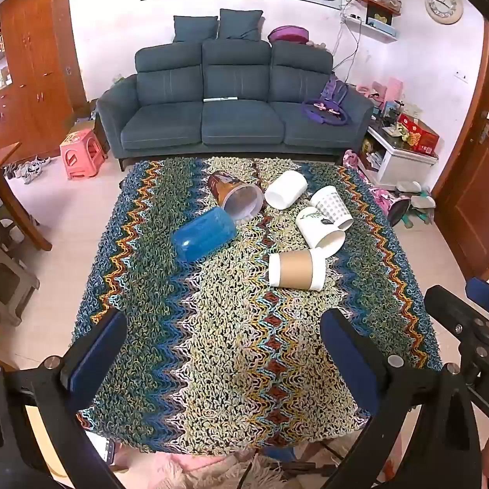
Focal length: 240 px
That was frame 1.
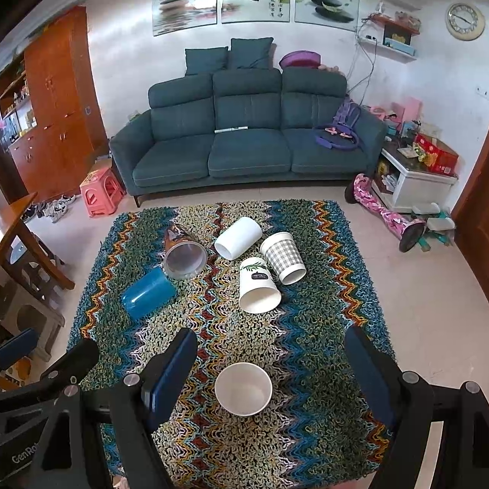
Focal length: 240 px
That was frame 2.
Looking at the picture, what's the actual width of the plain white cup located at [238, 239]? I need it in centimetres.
About 6.3 centimeters across.
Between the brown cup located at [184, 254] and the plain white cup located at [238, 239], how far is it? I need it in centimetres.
Straight line: 11.6 centimeters.
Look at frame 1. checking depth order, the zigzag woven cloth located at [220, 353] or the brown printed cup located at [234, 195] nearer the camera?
The zigzag woven cloth is closer to the camera.
